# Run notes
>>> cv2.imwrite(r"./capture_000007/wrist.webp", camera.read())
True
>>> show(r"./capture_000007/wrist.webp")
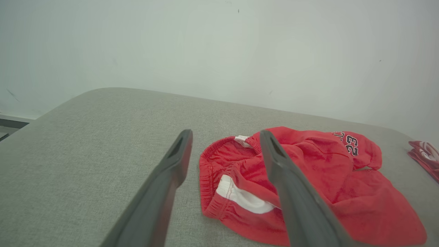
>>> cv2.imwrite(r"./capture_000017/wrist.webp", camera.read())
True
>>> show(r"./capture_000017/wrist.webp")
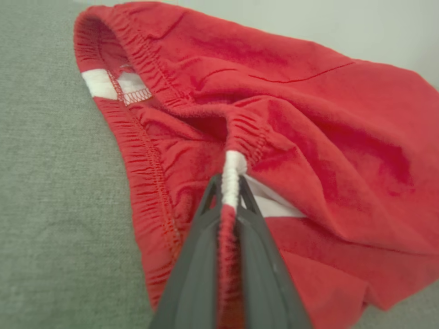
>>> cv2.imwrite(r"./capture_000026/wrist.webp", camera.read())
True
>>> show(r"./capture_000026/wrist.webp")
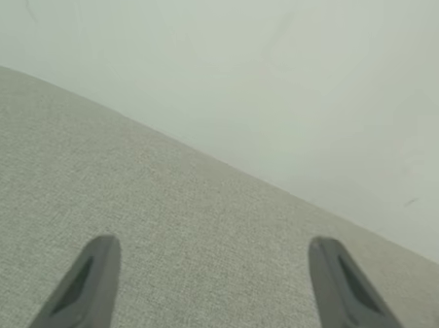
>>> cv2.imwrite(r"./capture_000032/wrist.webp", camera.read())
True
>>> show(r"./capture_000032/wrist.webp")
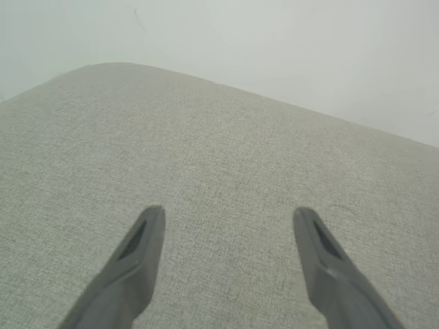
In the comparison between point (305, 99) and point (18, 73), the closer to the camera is point (305, 99).
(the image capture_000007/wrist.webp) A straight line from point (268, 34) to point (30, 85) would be 90.6 cm long.
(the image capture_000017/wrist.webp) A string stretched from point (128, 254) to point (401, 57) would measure 72.2 cm.
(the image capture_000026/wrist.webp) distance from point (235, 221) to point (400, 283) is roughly 14.9 cm
